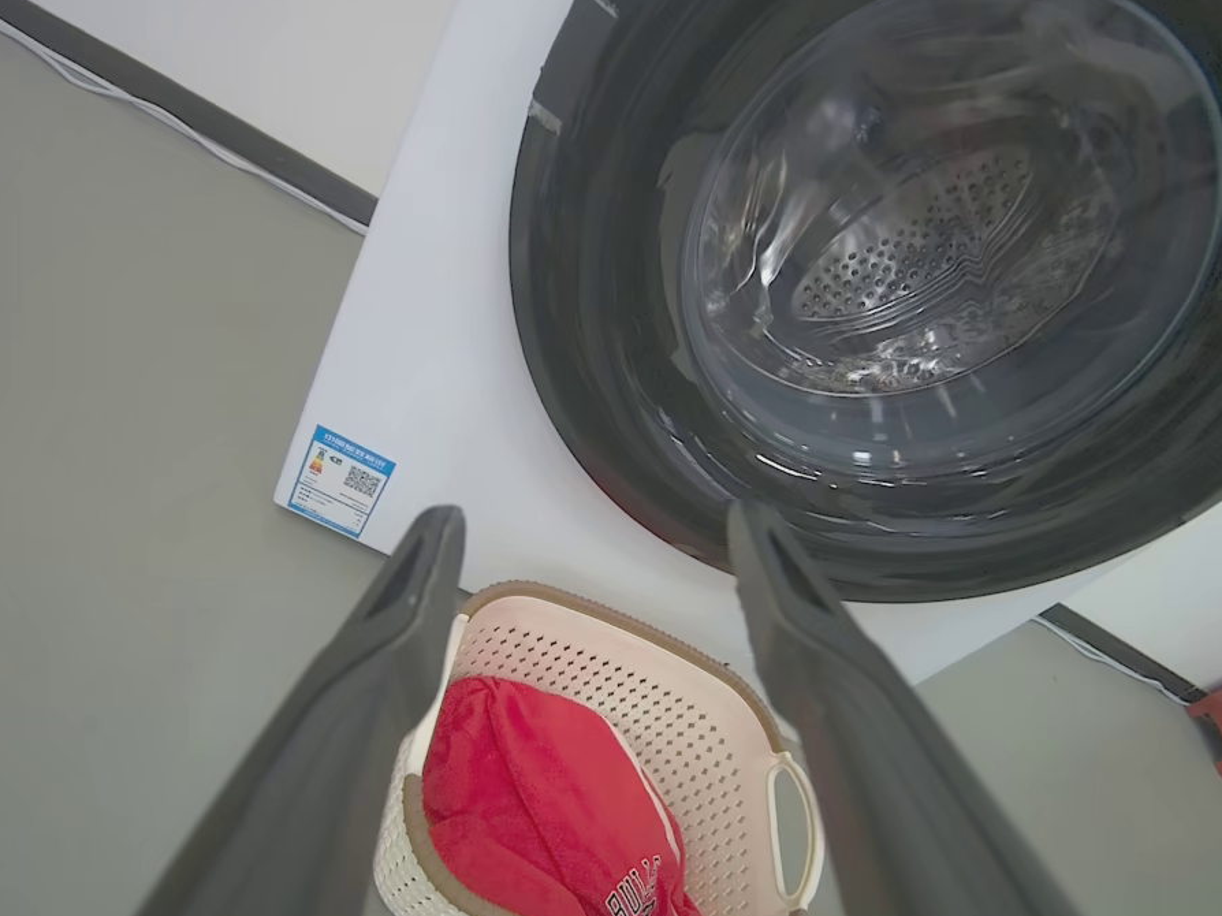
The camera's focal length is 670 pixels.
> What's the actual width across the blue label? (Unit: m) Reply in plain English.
The blue label measures 0.072 m across.
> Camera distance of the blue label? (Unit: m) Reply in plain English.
The blue label appears at a camera distance of 0.562 m.
